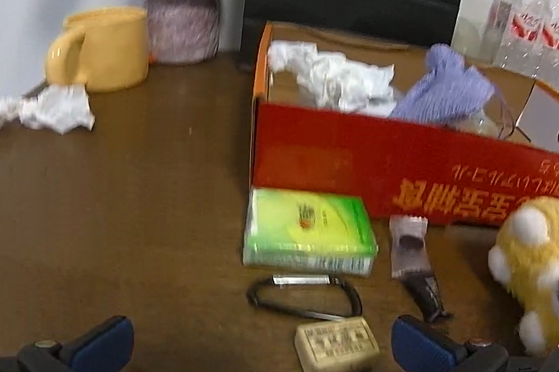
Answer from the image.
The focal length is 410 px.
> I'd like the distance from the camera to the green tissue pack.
Approximately 206 mm.
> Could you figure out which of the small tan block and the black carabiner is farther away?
the black carabiner
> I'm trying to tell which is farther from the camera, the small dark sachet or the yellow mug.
I'd go with the yellow mug.
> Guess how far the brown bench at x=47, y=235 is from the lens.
Its depth is about 217 mm.
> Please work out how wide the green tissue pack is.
About 67 mm, judging by the image.
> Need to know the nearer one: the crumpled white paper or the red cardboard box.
The closer one is the red cardboard box.
